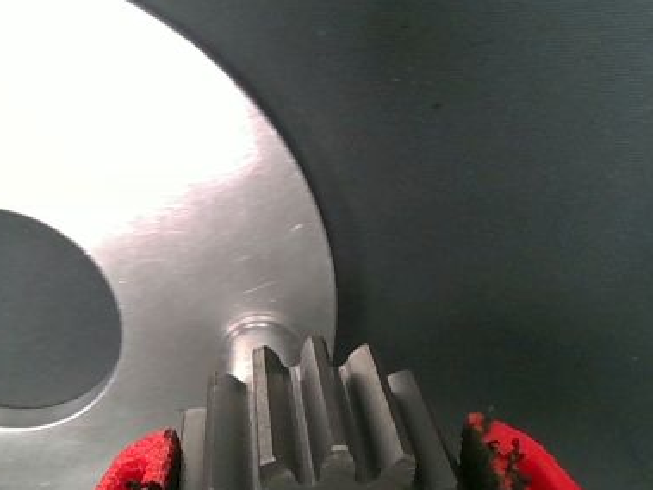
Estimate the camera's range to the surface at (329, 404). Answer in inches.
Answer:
3.4 inches.
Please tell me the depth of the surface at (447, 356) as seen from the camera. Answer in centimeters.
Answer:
15.2 centimeters.
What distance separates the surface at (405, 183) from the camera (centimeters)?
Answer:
13.5 centimeters.
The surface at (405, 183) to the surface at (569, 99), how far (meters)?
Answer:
0.035 meters.
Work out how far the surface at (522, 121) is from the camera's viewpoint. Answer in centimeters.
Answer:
13.3 centimeters.
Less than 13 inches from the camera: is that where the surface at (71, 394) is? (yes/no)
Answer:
Yes.
